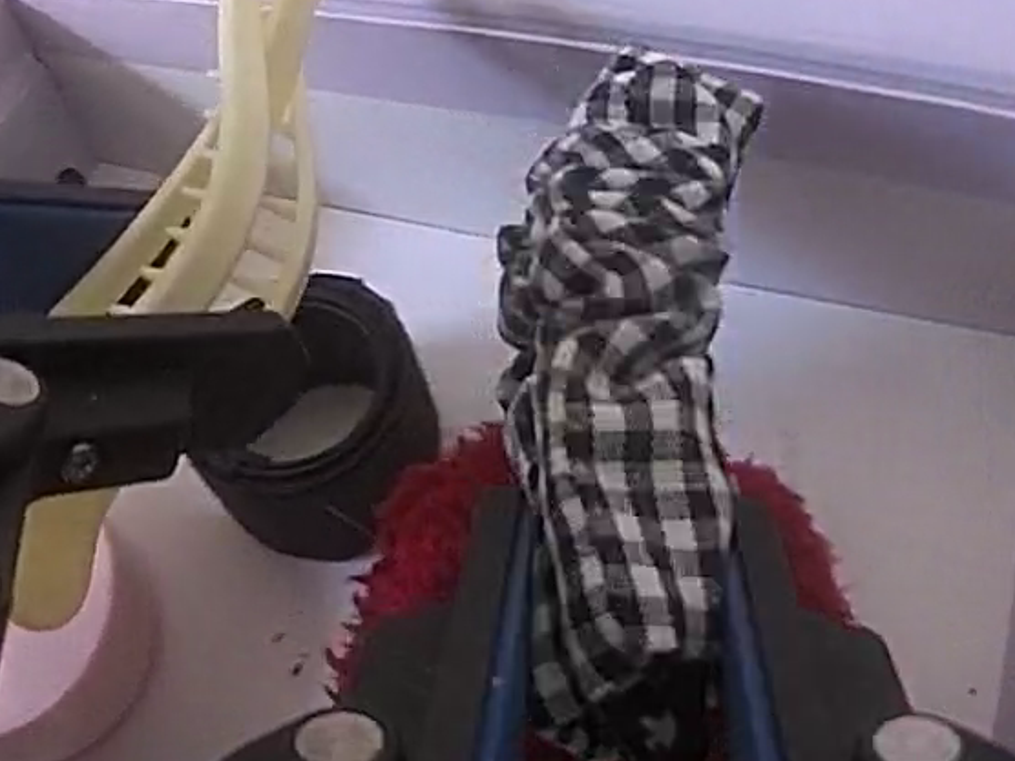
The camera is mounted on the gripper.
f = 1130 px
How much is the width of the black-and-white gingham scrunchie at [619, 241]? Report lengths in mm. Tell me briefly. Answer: Just about 23 mm.
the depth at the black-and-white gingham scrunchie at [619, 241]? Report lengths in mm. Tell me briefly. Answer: Depth: 126 mm.
